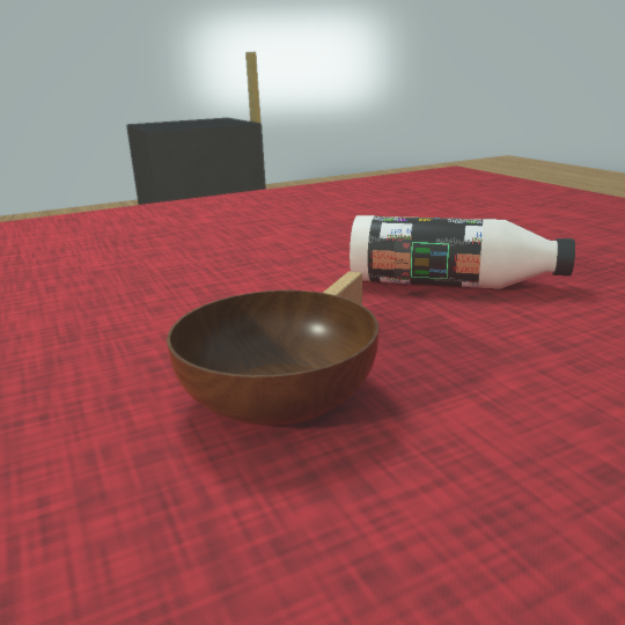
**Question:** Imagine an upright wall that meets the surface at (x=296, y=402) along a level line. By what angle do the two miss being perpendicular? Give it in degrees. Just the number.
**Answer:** 75

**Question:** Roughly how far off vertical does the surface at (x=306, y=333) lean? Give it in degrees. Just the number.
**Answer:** 35

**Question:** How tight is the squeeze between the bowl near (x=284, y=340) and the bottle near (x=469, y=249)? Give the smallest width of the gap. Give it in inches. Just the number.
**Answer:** 5

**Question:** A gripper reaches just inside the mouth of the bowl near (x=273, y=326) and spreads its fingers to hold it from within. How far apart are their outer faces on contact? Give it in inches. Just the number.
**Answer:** 4

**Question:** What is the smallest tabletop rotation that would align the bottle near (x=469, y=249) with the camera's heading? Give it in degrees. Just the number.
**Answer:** 74

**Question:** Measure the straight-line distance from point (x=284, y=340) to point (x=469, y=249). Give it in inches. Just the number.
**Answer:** 7

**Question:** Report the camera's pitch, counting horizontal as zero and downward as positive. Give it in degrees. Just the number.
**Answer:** 22

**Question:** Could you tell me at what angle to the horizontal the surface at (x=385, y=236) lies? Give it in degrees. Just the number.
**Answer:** 51

